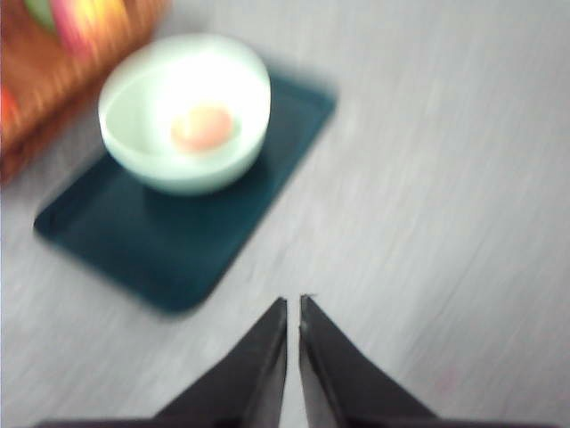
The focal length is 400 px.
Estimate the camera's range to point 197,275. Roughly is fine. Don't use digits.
Thirty-one centimetres

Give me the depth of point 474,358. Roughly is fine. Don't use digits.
Twenty-nine centimetres

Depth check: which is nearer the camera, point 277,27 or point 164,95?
Point 164,95

